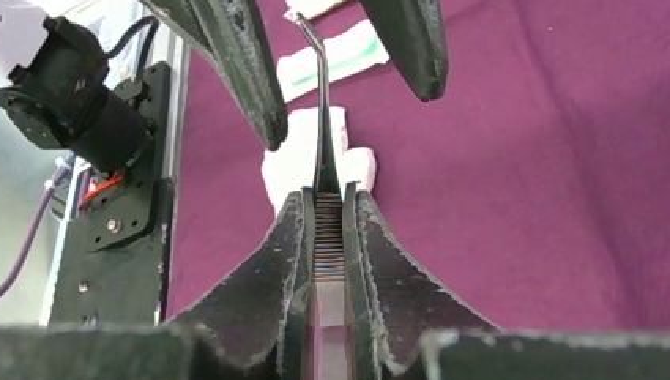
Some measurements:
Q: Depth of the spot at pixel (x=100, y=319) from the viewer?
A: 534 millimetres
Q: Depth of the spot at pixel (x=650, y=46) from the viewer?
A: 404 millimetres
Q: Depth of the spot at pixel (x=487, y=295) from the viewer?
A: 382 millimetres
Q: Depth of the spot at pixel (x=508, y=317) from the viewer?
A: 372 millimetres
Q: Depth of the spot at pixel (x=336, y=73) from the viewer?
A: 526 millimetres
